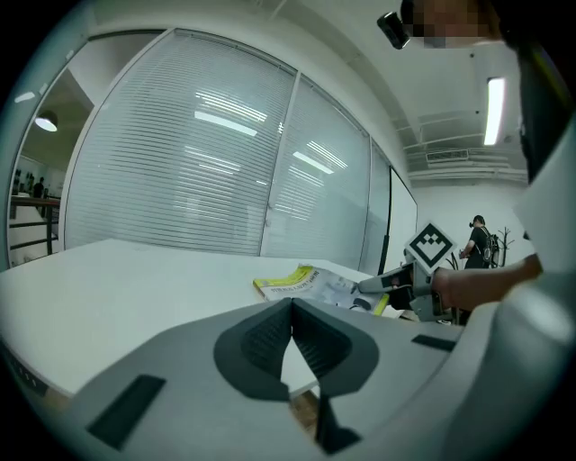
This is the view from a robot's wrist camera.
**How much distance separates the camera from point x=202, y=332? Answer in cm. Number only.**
5.5

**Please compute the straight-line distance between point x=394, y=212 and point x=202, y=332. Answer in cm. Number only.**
125.6

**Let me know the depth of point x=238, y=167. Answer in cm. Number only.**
61.8

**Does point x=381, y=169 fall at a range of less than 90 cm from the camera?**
no

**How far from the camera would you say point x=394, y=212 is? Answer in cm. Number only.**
91.8

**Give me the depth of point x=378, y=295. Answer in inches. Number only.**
8.7

